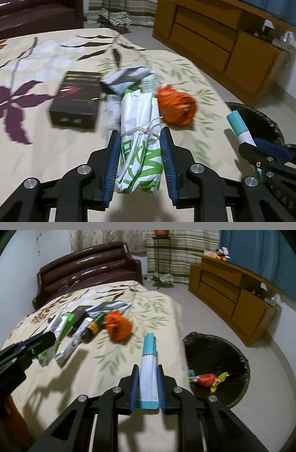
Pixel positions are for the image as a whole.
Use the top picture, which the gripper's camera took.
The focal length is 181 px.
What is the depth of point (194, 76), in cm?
31.4
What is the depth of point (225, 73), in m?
1.328
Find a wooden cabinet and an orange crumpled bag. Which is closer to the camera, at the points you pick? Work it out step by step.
Wooden cabinet: pixel (220, 40), depth ≈ 127.9 cm
Orange crumpled bag: pixel (176, 108), depth ≈ 20.6 cm
Compare the depths: 20.6 < 127.9
Closer: orange crumpled bag
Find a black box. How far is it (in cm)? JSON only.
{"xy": [76, 104], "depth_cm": 19.6}
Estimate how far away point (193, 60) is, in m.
1.599
